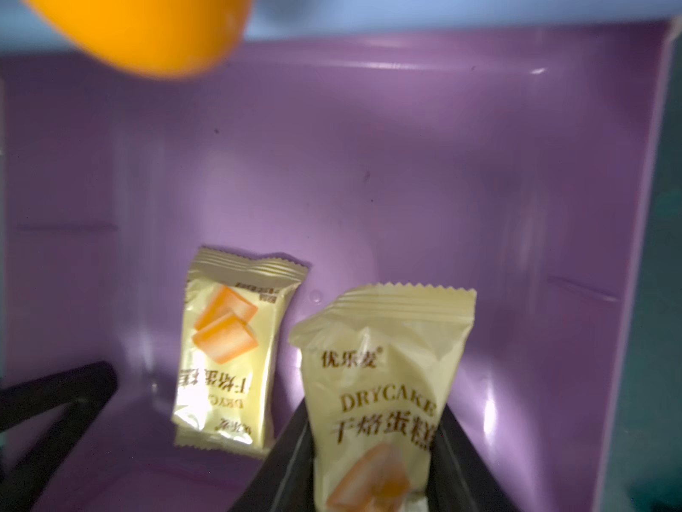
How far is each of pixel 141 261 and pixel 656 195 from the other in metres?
0.255

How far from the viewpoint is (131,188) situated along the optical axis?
152mm

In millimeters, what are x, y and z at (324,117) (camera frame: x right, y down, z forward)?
(-7, -60, 133)

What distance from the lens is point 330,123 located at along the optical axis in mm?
133

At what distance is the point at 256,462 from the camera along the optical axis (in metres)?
0.161

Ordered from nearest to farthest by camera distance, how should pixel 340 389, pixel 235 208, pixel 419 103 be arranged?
1. pixel 340 389
2. pixel 419 103
3. pixel 235 208

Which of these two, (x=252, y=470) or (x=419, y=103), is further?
(x=252, y=470)

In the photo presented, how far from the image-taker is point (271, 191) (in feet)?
0.471

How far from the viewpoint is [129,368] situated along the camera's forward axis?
0.167 meters

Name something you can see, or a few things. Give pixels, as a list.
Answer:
- yellow packet (387, 355)

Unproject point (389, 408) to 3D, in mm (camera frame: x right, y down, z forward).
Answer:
(12, 33, 67)

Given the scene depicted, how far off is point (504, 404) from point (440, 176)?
11.5 centimetres

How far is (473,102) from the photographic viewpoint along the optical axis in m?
0.122

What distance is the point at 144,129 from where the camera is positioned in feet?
0.479

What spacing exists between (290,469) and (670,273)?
0.184 m

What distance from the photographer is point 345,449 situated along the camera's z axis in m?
0.067

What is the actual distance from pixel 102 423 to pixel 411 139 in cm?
20.8

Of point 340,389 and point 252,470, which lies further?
point 252,470
